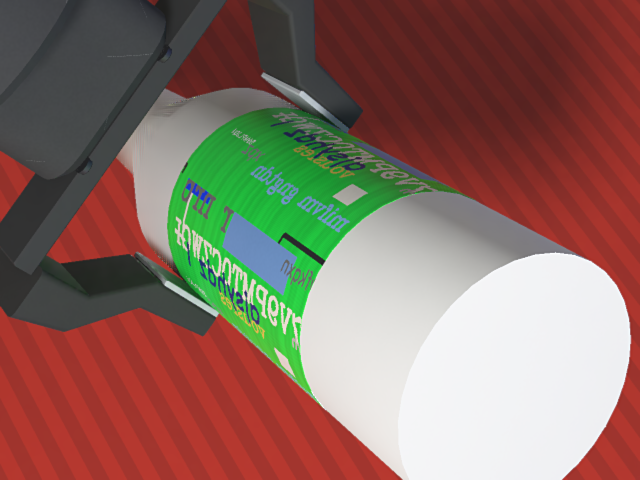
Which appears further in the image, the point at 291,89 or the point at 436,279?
the point at 291,89

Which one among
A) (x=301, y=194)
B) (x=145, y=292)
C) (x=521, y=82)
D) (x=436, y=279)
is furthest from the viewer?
(x=521, y=82)

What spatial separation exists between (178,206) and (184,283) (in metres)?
0.031

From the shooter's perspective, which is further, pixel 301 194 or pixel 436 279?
pixel 301 194

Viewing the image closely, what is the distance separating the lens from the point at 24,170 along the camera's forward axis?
0.502 m

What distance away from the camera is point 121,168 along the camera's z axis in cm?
50.2

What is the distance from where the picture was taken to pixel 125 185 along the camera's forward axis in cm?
49.9

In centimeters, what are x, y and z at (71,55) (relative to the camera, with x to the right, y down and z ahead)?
(-5.9, -4.4, 28.7)

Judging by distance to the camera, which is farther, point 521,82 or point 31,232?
point 521,82

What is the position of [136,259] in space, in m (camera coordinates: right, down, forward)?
(-0.051, 0.005, 0.337)

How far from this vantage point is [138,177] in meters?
0.345

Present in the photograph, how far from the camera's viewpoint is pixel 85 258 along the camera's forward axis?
1.594ft

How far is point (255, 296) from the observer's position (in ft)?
0.939

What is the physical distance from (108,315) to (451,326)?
0.374 ft

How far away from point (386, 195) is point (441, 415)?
55 mm

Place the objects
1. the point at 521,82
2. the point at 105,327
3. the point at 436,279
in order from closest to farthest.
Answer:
the point at 436,279 → the point at 105,327 → the point at 521,82

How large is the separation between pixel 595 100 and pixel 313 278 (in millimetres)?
283

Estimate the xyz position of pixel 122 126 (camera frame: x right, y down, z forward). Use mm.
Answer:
(-49, -28, 301)

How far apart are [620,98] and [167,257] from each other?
0.827 feet

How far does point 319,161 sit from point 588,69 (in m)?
0.260

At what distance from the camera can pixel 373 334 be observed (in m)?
0.245

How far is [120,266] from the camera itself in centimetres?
33.0

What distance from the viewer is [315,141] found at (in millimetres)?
306
